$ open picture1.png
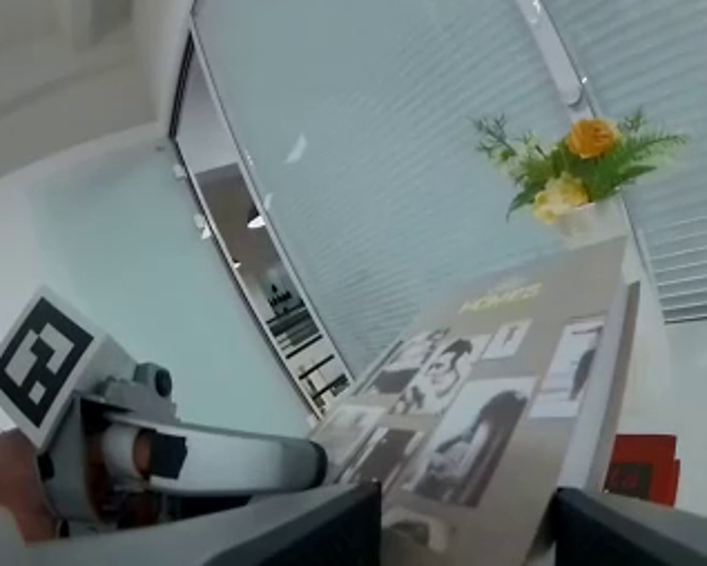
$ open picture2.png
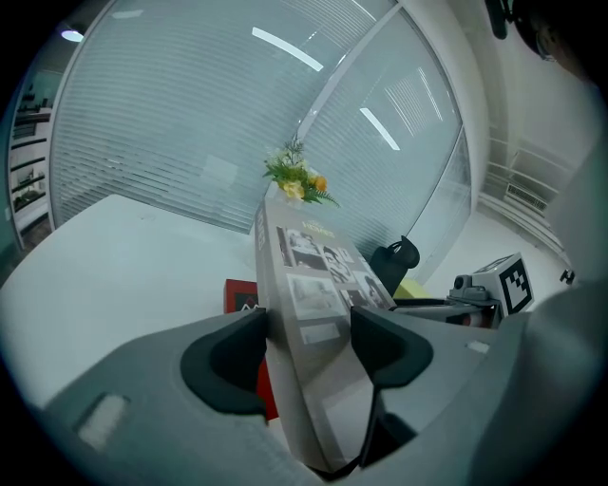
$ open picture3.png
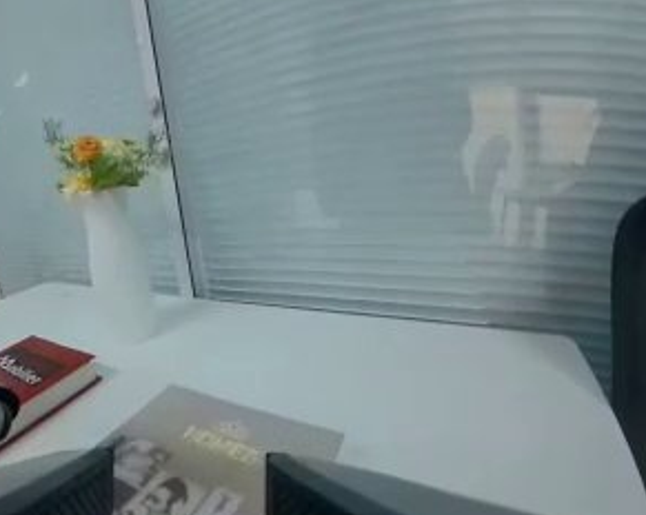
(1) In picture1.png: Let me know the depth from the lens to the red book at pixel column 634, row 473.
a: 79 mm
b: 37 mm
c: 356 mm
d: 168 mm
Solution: d: 168 mm
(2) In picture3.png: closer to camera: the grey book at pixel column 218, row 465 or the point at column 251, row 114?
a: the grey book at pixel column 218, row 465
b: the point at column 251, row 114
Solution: a: the grey book at pixel column 218, row 465
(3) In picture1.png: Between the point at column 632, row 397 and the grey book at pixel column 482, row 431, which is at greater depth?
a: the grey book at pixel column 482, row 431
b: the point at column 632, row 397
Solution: b: the point at column 632, row 397
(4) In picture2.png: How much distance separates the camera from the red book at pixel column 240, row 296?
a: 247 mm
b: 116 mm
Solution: a: 247 mm
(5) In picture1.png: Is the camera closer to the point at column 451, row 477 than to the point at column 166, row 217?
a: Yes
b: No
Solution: a: Yes
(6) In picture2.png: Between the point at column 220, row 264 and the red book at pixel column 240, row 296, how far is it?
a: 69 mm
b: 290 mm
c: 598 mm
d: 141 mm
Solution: d: 141 mm
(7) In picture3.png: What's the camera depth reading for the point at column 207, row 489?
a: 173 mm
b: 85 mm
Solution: a: 173 mm
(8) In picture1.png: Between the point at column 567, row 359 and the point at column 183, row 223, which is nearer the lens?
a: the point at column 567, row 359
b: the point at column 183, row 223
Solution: a: the point at column 567, row 359
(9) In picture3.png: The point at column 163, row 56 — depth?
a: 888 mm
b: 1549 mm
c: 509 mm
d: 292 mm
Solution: c: 509 mm
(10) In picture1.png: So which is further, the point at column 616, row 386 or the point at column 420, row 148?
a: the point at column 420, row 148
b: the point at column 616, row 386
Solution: a: the point at column 420, row 148
